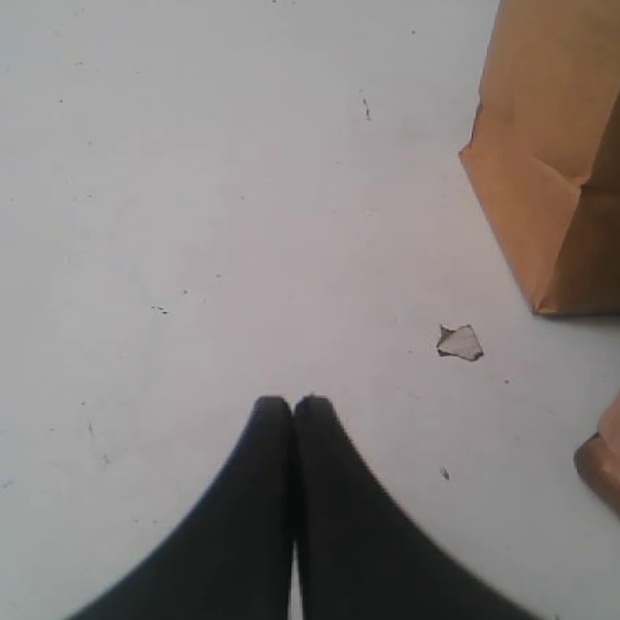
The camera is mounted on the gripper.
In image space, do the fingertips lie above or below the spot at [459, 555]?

above

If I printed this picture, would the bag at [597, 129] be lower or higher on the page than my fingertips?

higher

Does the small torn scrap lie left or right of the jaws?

right

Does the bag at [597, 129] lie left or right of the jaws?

right

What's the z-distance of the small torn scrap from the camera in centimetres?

31.3

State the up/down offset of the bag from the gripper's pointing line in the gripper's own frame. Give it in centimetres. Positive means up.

3.0

